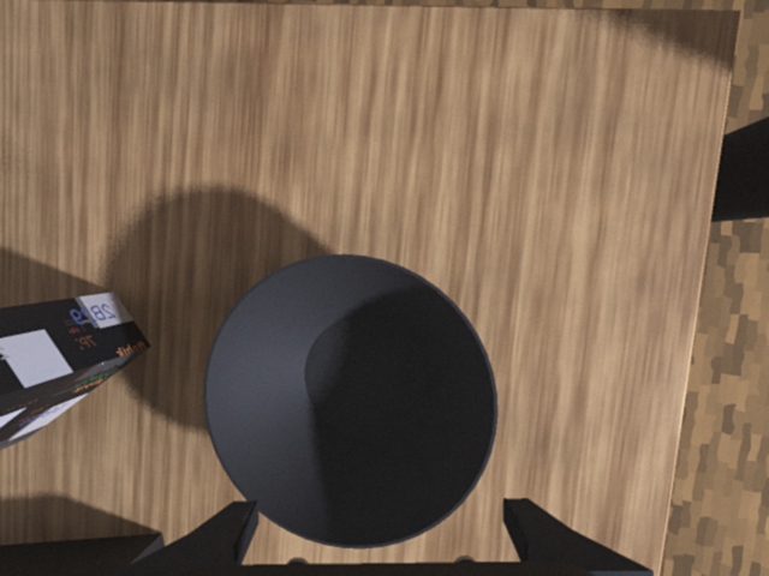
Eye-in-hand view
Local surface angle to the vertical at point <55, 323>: 0°
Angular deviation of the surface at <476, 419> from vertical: 31°
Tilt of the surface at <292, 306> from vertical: 35°
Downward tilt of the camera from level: 80°
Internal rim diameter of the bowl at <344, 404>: 172mm
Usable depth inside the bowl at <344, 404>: 63mm
